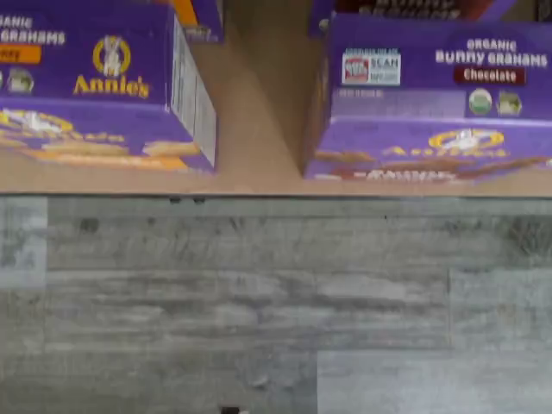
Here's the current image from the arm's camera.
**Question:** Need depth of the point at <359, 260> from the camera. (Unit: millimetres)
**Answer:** 491mm.

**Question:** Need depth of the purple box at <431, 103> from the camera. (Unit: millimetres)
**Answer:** 227mm.

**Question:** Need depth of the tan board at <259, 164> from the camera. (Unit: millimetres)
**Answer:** 424mm.

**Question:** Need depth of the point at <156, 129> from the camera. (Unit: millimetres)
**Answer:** 260mm.

